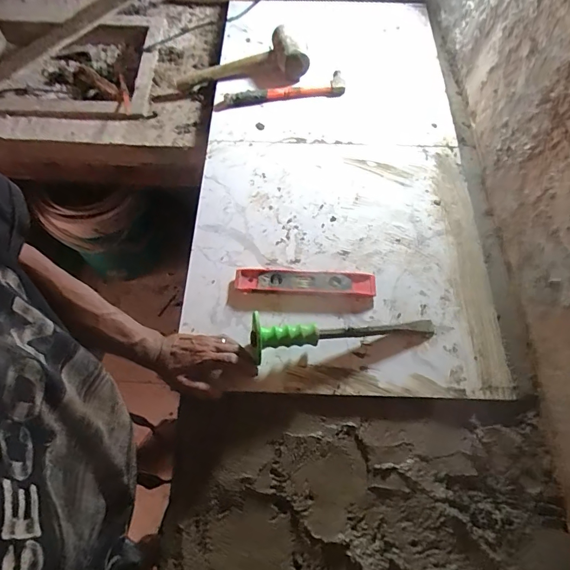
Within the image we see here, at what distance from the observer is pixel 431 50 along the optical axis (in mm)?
1021

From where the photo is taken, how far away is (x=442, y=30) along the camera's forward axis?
103.8 cm

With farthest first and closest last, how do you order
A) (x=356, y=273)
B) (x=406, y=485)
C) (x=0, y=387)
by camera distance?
(x=356, y=273) > (x=406, y=485) > (x=0, y=387)

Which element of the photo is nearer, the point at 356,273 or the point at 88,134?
the point at 356,273

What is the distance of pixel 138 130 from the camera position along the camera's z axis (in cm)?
91.2

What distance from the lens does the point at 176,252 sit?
1.597 meters

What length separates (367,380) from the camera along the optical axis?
631 mm

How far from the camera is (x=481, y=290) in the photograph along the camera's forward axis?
70.7cm

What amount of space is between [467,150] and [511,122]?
0.124 meters

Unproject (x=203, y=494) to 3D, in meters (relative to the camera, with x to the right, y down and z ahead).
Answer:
(-0.108, 0.278, 0.567)

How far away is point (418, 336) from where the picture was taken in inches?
26.10

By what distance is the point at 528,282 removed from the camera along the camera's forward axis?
2.138 feet

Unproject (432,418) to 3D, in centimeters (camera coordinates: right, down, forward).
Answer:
(21.2, 19.1, 61.4)

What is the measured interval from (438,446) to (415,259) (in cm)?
30.2

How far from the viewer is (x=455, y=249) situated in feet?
2.435

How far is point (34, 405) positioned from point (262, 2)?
1.137 metres

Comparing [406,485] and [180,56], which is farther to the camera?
[180,56]

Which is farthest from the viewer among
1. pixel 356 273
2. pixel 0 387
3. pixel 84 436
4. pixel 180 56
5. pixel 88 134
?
pixel 180 56

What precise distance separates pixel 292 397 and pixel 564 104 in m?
0.563

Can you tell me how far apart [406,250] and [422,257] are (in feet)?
0.095

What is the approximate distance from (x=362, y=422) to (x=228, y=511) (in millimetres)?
215

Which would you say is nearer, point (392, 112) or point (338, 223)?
point (338, 223)

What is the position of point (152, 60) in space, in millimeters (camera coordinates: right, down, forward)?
(-316, -535, 1022)
